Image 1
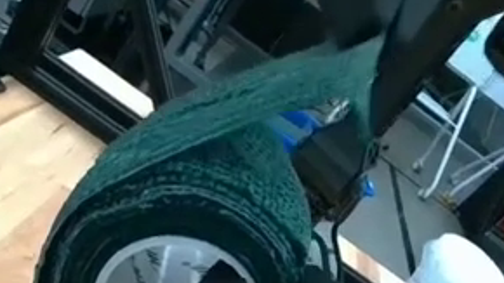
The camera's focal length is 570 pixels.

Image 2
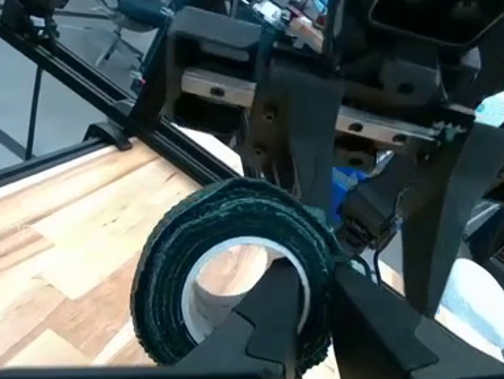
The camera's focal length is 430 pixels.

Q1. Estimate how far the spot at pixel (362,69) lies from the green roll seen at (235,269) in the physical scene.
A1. The distance is about 0.40 m.

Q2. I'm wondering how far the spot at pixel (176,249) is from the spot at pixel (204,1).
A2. My estimate is 0.53 m.

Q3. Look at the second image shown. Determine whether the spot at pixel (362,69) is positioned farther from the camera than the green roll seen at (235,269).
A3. No

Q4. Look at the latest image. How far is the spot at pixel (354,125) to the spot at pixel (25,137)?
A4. The distance is about 2.01 m.

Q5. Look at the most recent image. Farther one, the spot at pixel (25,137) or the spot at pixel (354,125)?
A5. The spot at pixel (25,137) is farther.

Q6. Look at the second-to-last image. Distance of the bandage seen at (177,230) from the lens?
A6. Around 0.10 m.

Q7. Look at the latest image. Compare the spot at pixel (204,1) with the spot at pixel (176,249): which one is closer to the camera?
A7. That's the spot at pixel (176,249).

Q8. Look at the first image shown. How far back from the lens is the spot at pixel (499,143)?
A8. Depth: 4.80 m.

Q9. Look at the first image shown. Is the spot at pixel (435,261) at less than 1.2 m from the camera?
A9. No

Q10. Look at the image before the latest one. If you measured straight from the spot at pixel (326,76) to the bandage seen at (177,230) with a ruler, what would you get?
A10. Looks like 0.04 m.

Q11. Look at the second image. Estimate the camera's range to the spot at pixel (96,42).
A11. About 2.99 m from the camera.

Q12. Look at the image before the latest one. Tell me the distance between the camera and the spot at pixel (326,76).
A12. It's 0.12 m away.

